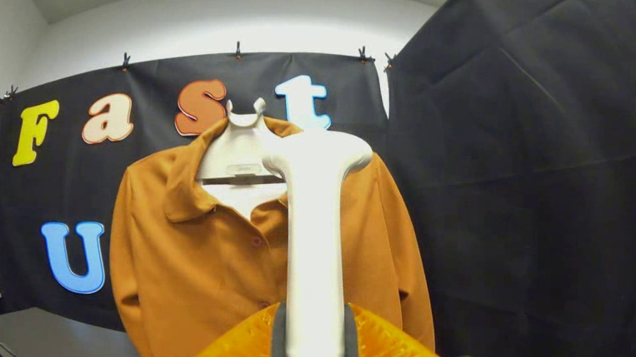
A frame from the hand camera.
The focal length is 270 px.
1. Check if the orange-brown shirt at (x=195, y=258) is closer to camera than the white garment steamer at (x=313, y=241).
no
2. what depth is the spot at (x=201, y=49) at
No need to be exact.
97 cm
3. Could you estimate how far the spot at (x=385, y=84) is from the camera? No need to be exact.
118 cm
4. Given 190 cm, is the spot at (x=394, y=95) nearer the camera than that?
yes
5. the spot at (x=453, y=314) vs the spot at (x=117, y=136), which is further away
the spot at (x=117, y=136)
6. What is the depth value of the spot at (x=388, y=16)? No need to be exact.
134 cm
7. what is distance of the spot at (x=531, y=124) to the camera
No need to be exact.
44 cm
